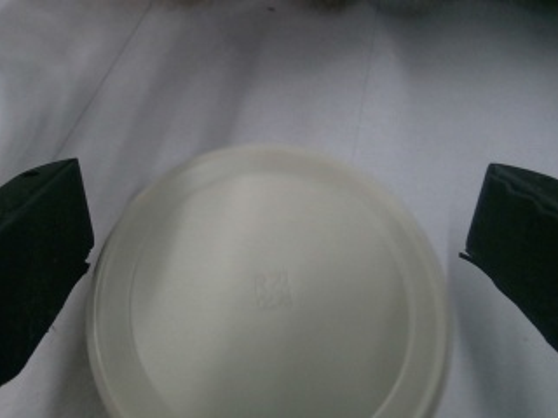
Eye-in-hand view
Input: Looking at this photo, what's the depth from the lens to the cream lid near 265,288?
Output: approximately 107mm
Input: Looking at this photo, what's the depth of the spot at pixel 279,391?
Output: approximately 96mm
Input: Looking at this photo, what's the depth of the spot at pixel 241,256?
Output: approximately 110mm
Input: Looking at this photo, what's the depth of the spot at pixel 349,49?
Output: approximately 158mm
